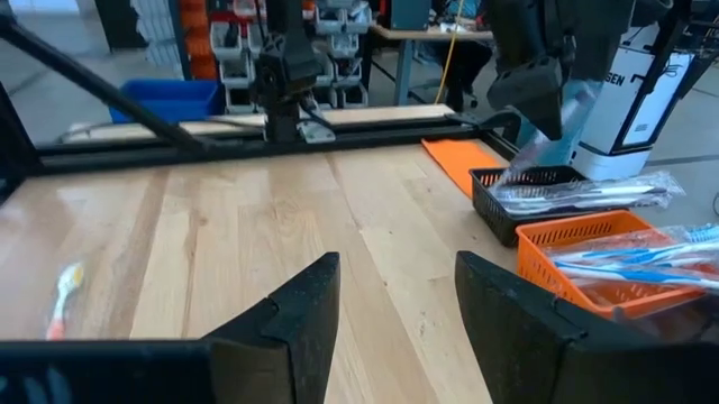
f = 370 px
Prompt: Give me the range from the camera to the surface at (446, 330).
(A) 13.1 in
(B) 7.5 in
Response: (A) 13.1 in

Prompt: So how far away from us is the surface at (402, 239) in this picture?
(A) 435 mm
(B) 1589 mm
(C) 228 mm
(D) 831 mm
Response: (A) 435 mm

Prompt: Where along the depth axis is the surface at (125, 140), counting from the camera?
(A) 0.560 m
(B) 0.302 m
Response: (A) 0.560 m

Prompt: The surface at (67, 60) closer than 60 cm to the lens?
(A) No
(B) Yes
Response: (B) Yes

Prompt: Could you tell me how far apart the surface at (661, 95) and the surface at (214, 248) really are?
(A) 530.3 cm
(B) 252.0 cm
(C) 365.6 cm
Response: (B) 252.0 cm

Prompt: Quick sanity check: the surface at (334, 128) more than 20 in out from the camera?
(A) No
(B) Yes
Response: (B) Yes

